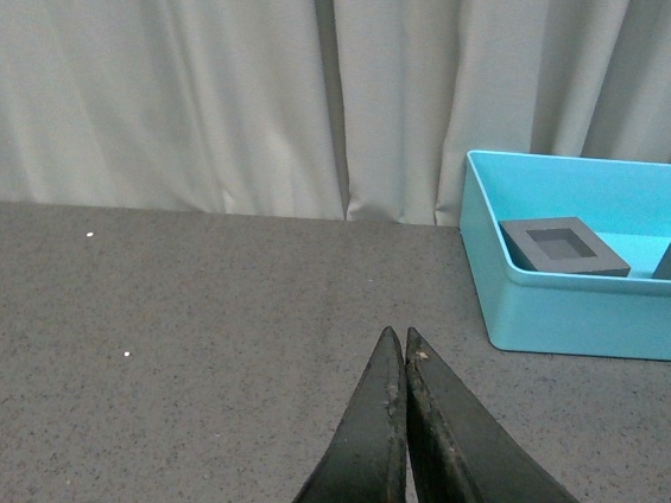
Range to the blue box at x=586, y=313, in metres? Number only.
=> 0.401
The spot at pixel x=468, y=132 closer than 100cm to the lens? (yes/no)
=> yes
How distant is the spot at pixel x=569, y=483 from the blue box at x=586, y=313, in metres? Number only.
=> 0.139
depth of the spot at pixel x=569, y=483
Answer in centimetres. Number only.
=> 33.8
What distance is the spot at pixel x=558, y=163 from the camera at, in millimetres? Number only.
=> 573
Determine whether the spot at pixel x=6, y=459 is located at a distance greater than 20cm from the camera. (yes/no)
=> yes
